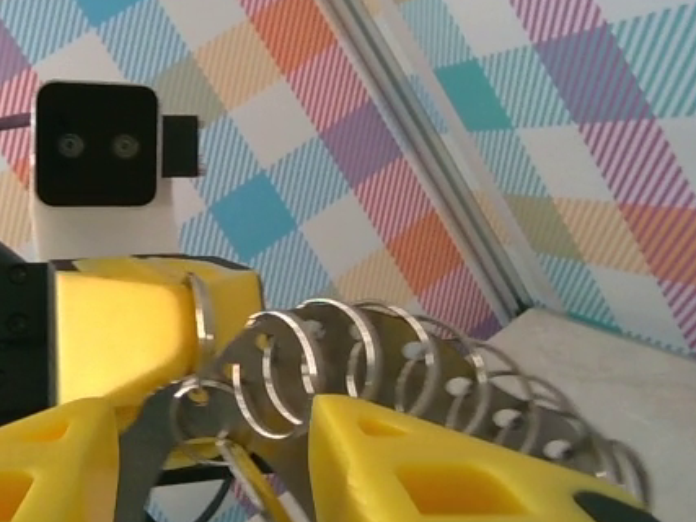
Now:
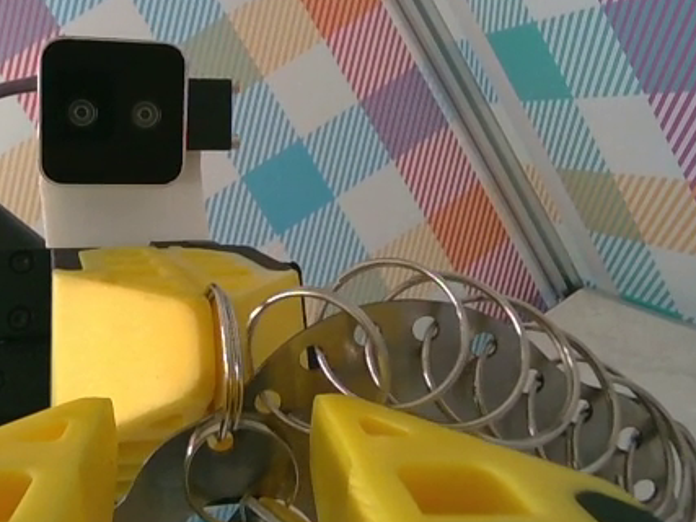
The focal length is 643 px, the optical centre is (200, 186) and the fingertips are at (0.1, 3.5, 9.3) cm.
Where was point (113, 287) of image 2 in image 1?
[109, 281]
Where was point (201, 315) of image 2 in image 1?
[181, 300]
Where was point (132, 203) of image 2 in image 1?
[114, 223]
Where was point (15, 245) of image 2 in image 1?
[9, 262]
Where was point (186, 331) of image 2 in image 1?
[171, 317]
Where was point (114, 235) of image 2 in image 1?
[99, 250]
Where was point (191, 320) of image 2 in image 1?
[174, 305]
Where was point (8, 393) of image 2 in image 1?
[9, 390]
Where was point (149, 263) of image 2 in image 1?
[134, 265]
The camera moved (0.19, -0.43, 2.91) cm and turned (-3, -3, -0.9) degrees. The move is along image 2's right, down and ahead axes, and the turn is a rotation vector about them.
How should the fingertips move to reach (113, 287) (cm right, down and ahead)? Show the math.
Same point in image 1: (109, 281)
Lens distortion: small
With the camera's turn undone = (109, 281) rotated by (3, 3, 0.9) degrees = (142, 245)
Disparity in y = 245 - 287 = -42 px
Pixels from centre = 245 - 186 = 59 px
Depth = (focal length * move down - pixels from centre * move ahead) / disparity = (643 * (-0.43) - 59 * 2.91) / (-42) = (-276.49 - 171.69) / (-42) = -448.18 / (-42) = 10.7 cm
Right of the camera = (x - centre x) * depth / focal length = (113 - 200) * 10.7 / 643 = -1.4 cm
Down from the camera = (y - centre y) * depth / focal length = (287 - 186) * 10.7 / 643 = 1.7 cm
From the fingertips = (right, down, depth) - fingertips = (-1.4, 1.7, 10.7) - (0.1, 3.5, 9.3) = (-1.5, -1.8, 1.4) cm
Would closing now pinch that exact spot? no
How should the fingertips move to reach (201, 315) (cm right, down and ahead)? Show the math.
Same point in image 1: (181, 300)
Lens distortion: small
With the camera's turn undone = (181, 300) rotated by (3, 3, 0.9) degrees = (213, 265)
Disparity in y = 265 - 315 = -50 px
Pixels from centre = 265 - 186 = 79 px
Depth = (focal length * move down - pixels from centre * move ahead) / disparity = (643 * (-0.43) - 79 * 2.91) / (-50) = (-276.49 - 229.89) / (-50) = -506.38 / (-50) = 10.1 cm
Right of the camera = (x - centre x) * depth / focal length = (201 - 200) * 10.1 / 643 = 0.0 cm
Down from the camera = (y - centre y) * depth / focal length = (315 - 186) * 10.1 / 643 = 2.0 cm
From the fingertips = (right, down, depth) - fingertips = (0.0, 2.0, 10.1) - (0.1, 3.5, 9.3) = (-0.1, -1.5, 0.8) cm
Would closing now pinch that exact spot? maybe
